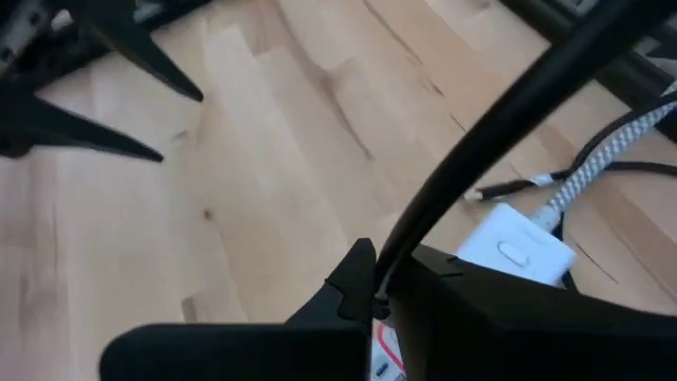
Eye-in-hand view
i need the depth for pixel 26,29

15.3 centimeters.

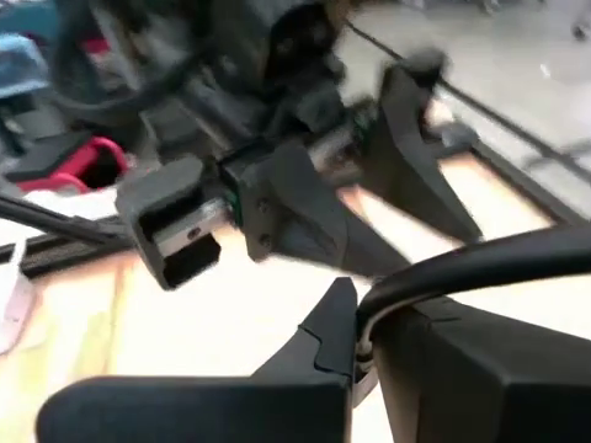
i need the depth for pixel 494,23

329.8 centimeters.

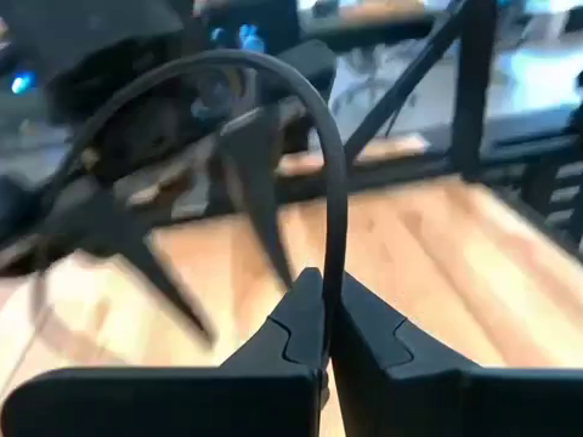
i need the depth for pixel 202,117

17.9 centimeters.

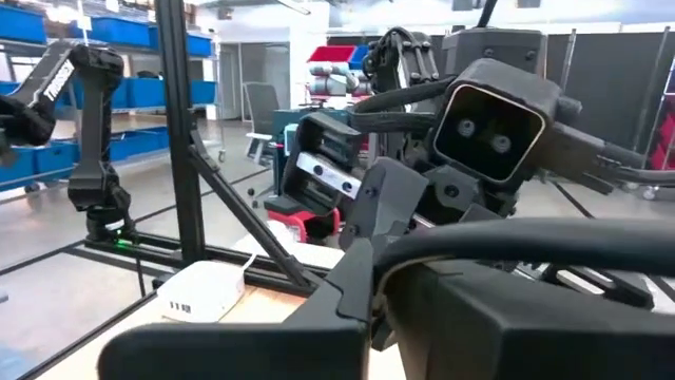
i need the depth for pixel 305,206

21.3 centimeters.

